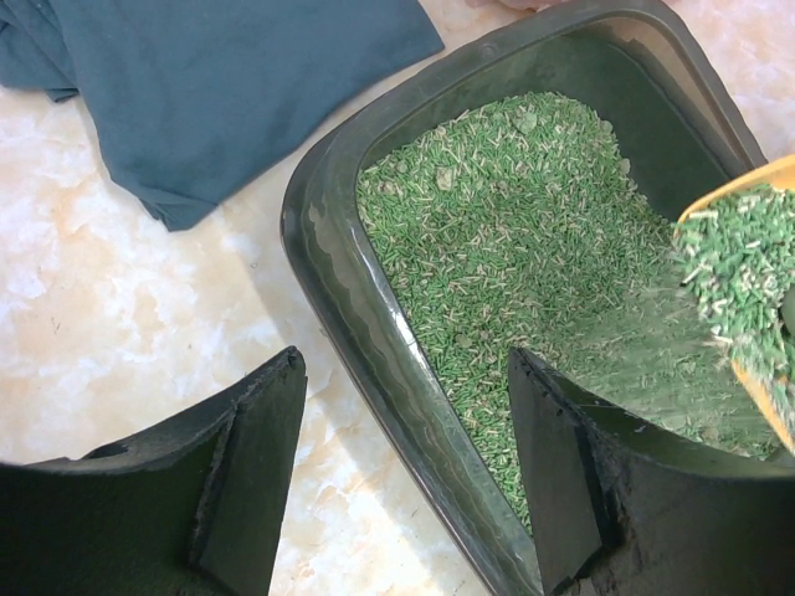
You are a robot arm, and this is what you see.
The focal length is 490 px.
remaining fingertip advance to the green litter seen at (514, 232): 15 centimetres
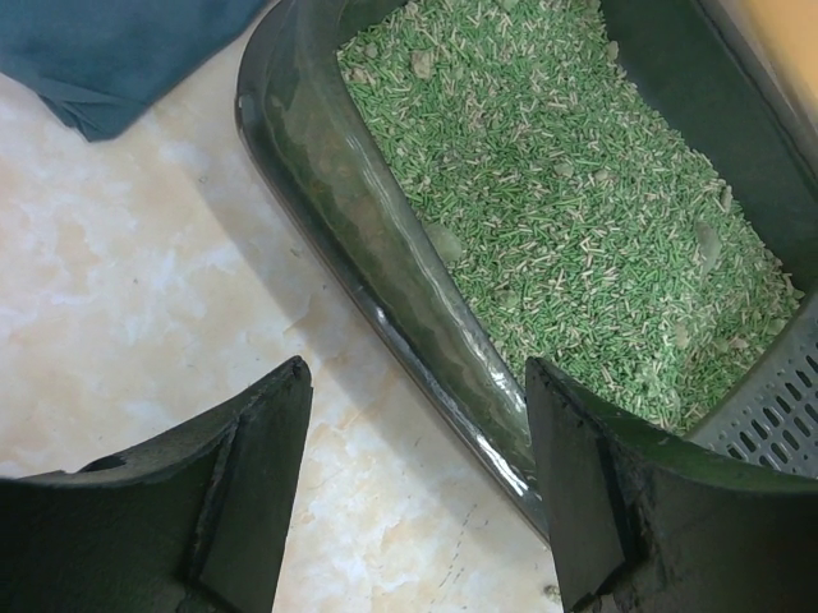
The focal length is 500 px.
remaining fingertip advance to the cloth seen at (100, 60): 16 centimetres
